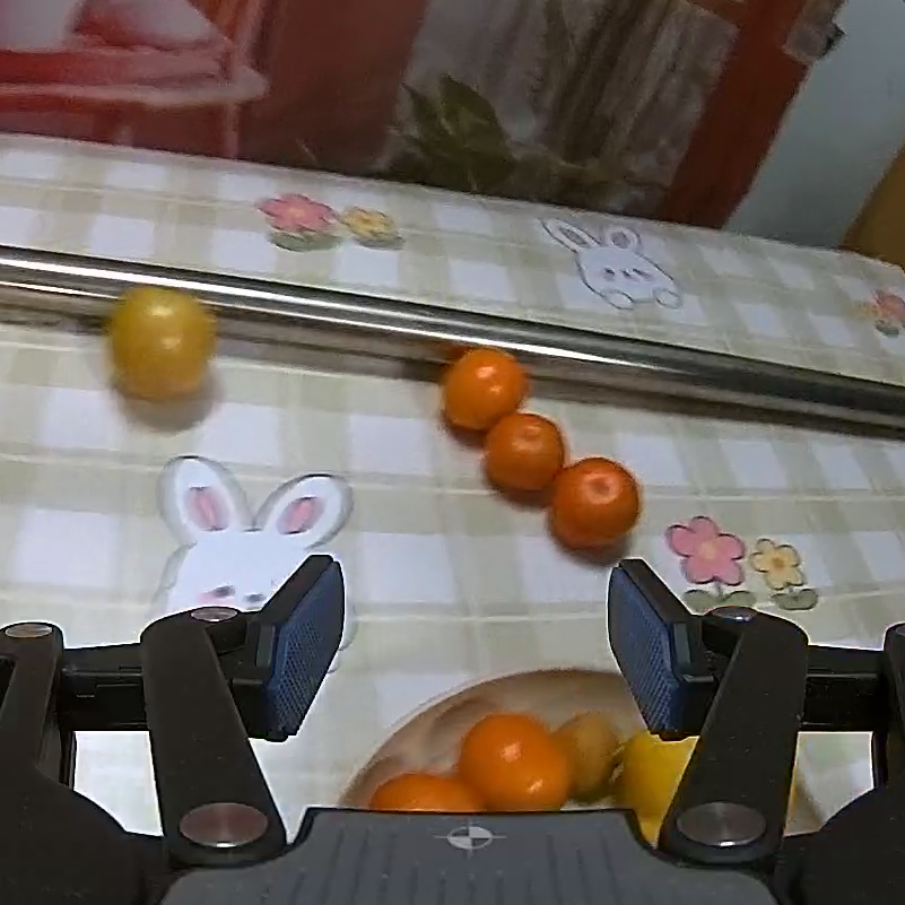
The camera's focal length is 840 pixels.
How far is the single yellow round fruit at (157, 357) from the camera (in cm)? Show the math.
Physical size ≈ 4.7 cm
Edges: (150, 406), (167, 288)
Size in pixels = √((167 - 150)² + (406 - 288)²) = 119 px
Distance from the camera = focal length · physical size / size in pixels = 840 · 4.7 / 119 = 33.2 cm
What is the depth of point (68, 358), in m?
0.334
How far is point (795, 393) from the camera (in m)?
0.450
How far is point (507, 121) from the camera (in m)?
0.727
